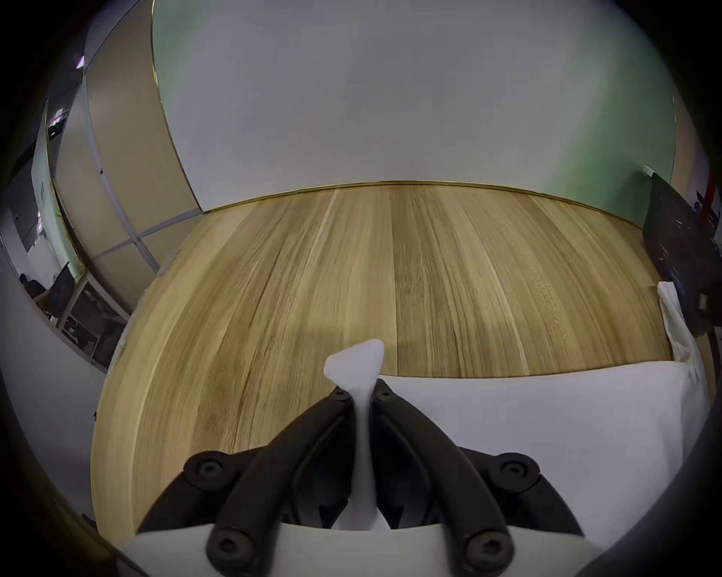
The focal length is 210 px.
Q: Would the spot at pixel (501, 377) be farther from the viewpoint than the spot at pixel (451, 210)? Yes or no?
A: No
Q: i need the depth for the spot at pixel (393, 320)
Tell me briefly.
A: 0.159 m from the camera.
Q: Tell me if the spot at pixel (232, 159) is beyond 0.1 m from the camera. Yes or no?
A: Yes
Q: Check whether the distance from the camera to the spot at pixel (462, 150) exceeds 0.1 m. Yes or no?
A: Yes
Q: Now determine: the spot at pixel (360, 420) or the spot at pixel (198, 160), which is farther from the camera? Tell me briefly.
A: Looks like the spot at pixel (198, 160).
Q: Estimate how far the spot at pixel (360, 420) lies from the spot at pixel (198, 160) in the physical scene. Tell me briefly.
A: Straight line: 0.469 m.
